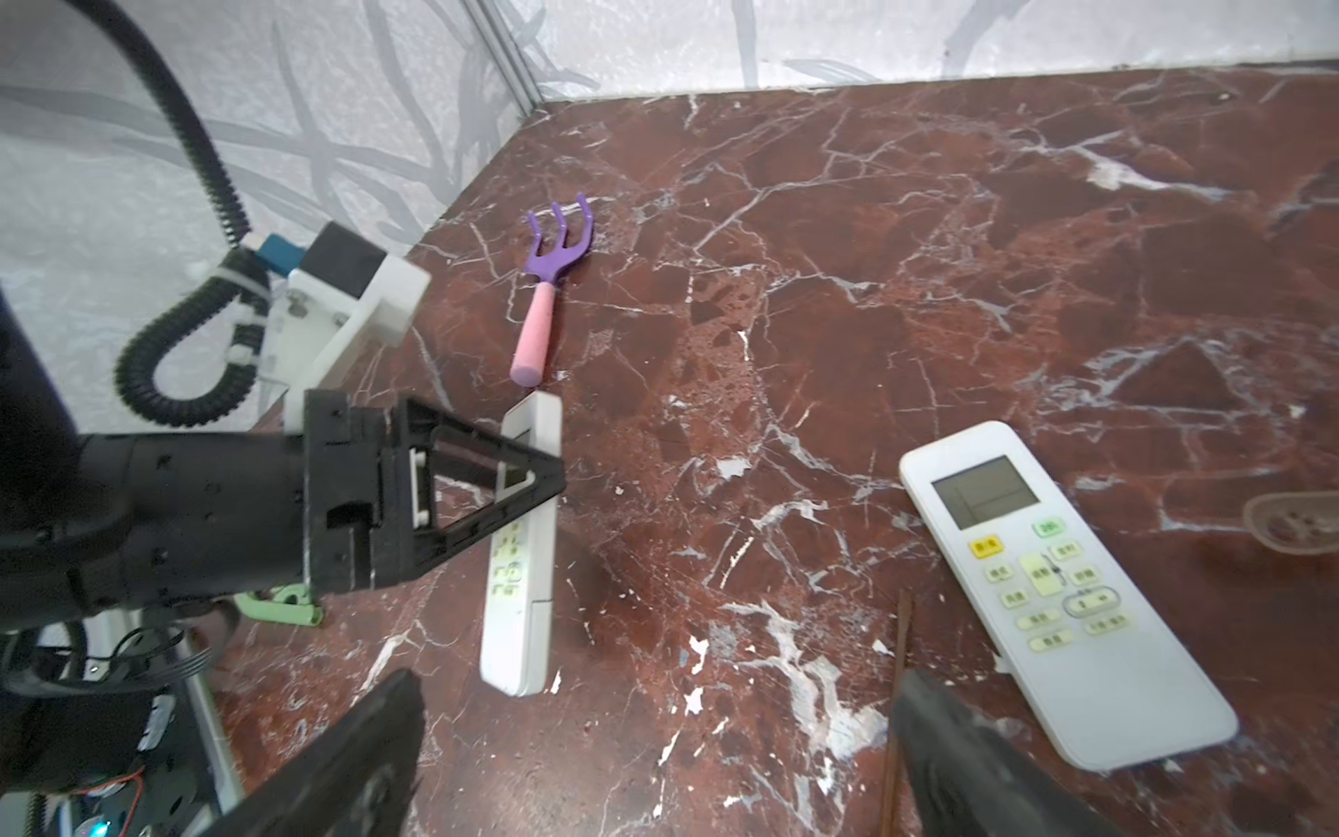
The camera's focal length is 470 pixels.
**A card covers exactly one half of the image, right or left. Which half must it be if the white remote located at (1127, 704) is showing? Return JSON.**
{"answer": "left"}

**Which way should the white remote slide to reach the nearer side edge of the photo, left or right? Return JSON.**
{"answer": "right"}

